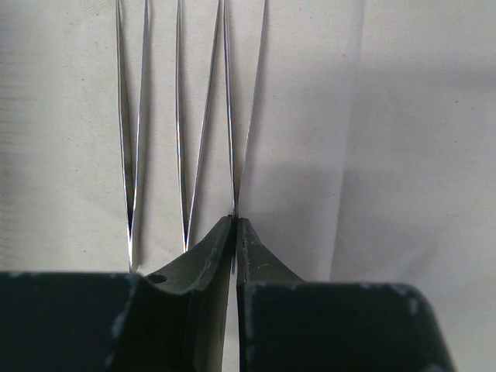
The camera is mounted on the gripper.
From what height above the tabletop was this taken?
14.3 cm
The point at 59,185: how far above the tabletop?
0.0 cm
